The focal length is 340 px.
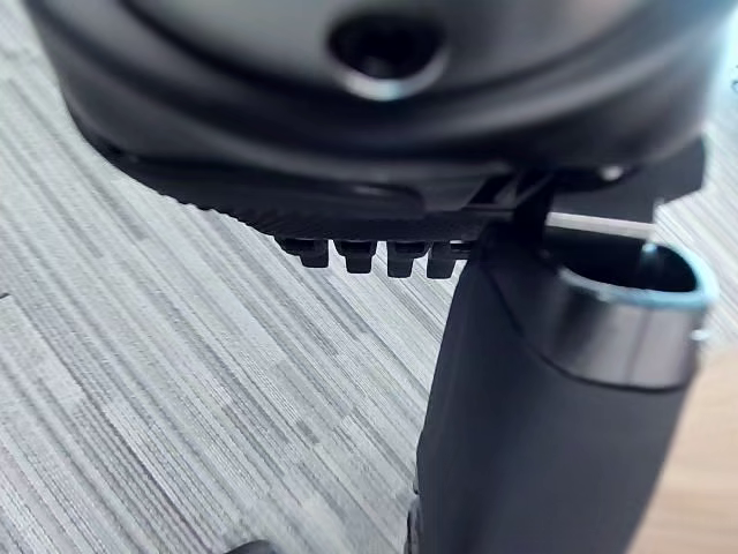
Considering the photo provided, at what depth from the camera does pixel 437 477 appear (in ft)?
0.22

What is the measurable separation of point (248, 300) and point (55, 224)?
0.33 metres

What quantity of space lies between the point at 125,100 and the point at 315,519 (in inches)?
24.03

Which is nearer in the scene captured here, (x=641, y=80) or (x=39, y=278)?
(x=641, y=80)

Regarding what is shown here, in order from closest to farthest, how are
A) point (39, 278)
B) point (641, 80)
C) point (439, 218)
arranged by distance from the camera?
point (641, 80) < point (439, 218) < point (39, 278)

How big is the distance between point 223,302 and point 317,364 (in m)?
0.20

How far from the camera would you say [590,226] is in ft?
0.17

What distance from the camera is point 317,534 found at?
51.9cm

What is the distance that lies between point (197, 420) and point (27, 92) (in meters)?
0.72

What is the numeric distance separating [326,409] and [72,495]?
351 mm

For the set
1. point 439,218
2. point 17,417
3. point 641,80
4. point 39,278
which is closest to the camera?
point 641,80

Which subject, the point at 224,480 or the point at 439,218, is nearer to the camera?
the point at 439,218

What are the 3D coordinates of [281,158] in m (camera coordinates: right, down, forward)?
(-0.015, -0.020, 0.052)

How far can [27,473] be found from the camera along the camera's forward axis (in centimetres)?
43.1

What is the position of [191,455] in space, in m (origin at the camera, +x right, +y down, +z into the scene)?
(-0.282, 0.237, 0.505)

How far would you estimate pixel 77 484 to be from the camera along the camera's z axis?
1.465 feet

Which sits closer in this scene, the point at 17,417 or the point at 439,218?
the point at 439,218

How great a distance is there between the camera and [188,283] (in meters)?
0.60

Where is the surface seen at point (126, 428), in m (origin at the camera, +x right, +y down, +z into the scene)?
(-0.368, 0.193, 0.490)

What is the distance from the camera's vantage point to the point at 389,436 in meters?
0.61

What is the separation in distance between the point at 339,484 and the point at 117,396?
1.178 ft

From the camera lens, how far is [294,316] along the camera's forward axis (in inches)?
25.49

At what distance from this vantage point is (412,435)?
63.1cm
